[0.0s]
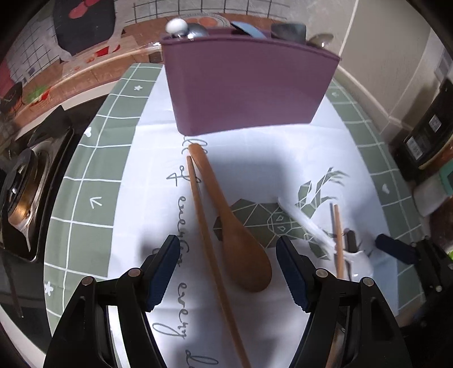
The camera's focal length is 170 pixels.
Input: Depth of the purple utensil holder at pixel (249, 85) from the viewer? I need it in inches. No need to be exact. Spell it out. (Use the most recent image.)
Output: five inches
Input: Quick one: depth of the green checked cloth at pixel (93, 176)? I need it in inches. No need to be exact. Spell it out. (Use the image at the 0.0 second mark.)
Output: six inches
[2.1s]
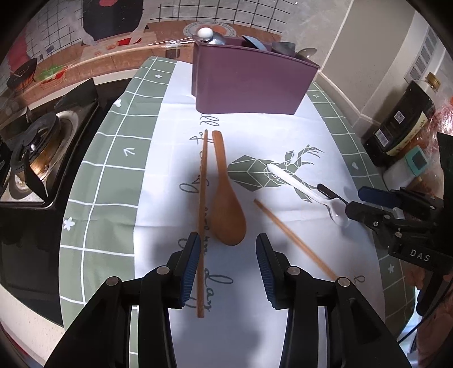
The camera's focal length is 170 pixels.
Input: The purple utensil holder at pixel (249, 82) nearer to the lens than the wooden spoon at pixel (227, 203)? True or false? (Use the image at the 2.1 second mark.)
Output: false
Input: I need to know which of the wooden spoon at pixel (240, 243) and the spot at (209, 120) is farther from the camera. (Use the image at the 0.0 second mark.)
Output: the spot at (209, 120)
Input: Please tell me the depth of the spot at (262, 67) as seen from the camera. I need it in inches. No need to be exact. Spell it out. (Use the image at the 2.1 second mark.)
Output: seven inches
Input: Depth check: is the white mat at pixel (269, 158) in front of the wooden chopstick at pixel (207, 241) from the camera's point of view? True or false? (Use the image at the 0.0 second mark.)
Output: false
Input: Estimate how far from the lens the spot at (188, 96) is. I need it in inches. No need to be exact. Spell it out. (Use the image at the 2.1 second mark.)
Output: ten inches
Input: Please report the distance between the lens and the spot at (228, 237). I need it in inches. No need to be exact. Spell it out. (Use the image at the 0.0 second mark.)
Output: five inches
